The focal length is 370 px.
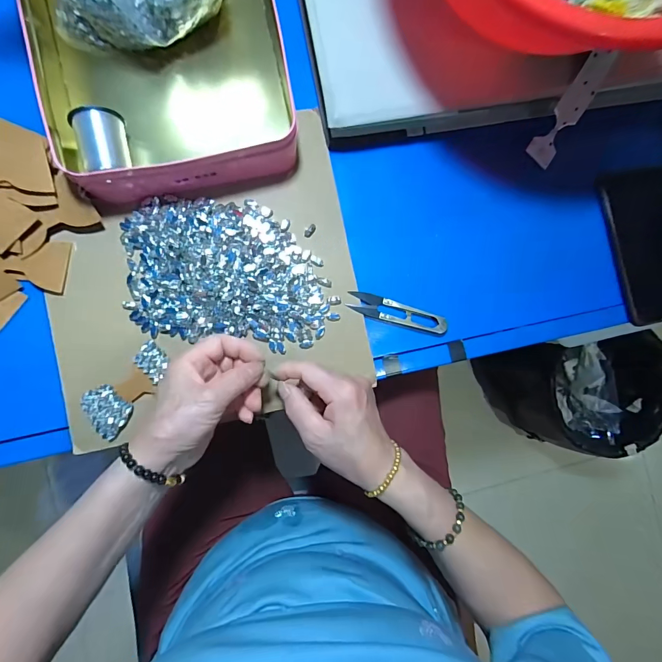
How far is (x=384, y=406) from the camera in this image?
1.590 ft

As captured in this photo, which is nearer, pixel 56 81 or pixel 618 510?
pixel 56 81

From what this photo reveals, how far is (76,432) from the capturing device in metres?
0.340

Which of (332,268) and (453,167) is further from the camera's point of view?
(453,167)

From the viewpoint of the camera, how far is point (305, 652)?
0.214 m

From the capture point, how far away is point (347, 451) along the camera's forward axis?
27.7 centimetres

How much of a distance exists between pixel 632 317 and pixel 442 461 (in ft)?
0.865

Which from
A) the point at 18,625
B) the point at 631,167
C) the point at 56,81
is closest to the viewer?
the point at 18,625

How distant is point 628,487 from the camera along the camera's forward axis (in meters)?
1.098

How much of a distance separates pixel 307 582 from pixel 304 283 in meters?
0.253

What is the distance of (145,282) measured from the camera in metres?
0.346

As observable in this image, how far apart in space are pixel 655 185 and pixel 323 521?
0.496 meters

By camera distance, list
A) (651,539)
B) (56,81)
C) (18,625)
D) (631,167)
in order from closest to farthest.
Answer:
(18,625), (56,81), (631,167), (651,539)

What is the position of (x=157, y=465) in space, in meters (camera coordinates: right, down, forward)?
(-0.120, 0.093, 0.256)

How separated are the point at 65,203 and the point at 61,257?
4.9 cm

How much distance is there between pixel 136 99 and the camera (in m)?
0.354

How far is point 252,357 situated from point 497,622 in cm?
28.8

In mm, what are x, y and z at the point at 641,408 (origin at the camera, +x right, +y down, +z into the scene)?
(663, 165, 788)

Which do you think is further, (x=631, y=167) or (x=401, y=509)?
(x=631, y=167)

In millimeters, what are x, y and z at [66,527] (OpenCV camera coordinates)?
(-171, 127, 239)

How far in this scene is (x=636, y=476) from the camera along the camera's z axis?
1.075 metres

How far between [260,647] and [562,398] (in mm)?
855

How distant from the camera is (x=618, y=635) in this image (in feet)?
3.949
